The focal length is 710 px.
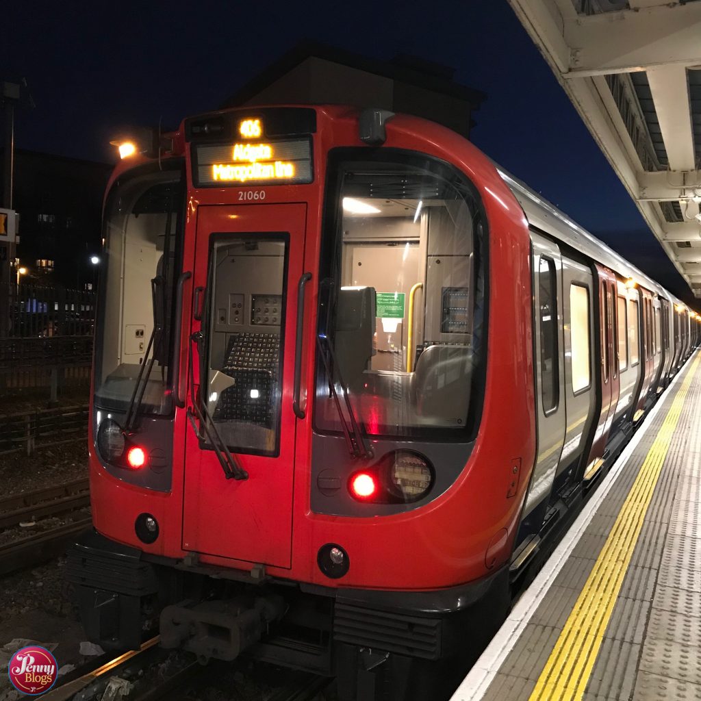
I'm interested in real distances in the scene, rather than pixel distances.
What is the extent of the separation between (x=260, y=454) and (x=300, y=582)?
0.64m

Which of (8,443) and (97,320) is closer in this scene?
(97,320)

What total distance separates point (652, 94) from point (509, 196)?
14.3 ft

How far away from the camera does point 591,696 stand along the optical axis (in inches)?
115

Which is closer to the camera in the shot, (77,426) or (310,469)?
(310,469)

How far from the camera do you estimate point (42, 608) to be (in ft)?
16.2

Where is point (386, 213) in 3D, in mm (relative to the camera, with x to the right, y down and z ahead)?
(198, -752, 3932)

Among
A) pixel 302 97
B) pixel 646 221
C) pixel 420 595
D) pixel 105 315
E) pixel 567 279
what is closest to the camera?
pixel 420 595

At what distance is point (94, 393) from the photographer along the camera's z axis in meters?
4.02

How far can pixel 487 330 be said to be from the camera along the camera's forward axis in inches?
130

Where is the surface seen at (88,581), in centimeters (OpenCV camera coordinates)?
(-140, 123, 381)

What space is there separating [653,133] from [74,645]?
9181 mm

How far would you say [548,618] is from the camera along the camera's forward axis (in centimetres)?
363

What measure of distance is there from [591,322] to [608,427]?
1.65 meters

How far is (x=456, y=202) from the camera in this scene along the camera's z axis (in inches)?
134

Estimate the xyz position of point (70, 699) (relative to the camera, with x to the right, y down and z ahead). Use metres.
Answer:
(-1.41, 1.76, 3.61)

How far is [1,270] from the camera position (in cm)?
1374

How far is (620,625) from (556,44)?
175 inches

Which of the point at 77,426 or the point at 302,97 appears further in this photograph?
the point at 302,97

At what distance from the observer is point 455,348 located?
3.38 metres

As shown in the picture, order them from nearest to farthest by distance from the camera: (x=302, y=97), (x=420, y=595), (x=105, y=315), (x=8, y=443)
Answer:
1. (x=420, y=595)
2. (x=105, y=315)
3. (x=8, y=443)
4. (x=302, y=97)

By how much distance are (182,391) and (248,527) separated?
0.76 meters

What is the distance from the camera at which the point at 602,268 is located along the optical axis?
688 cm
